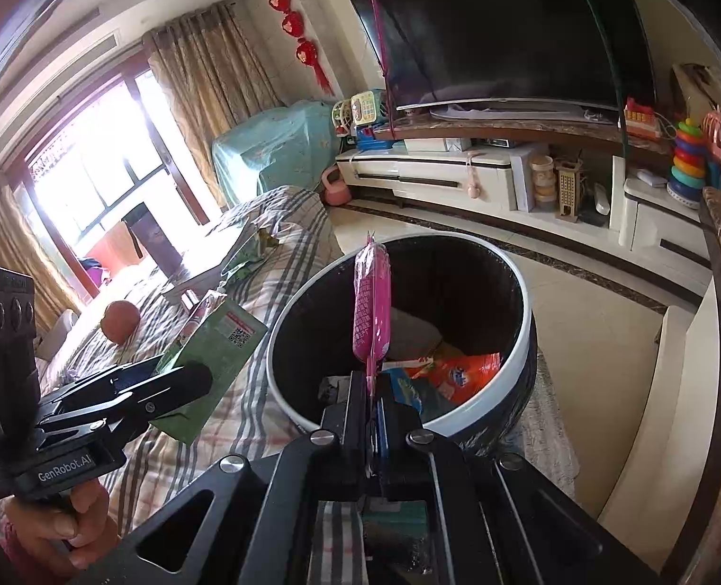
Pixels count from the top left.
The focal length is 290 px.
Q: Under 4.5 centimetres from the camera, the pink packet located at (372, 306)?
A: no
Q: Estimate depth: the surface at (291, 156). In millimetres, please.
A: 1652 millimetres
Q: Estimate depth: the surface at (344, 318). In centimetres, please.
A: 30.0 centimetres
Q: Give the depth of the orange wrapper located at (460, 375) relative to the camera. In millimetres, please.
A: 187 millimetres
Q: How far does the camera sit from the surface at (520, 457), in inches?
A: 2.5 inches
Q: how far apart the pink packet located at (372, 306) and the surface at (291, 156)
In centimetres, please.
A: 181.6 centimetres
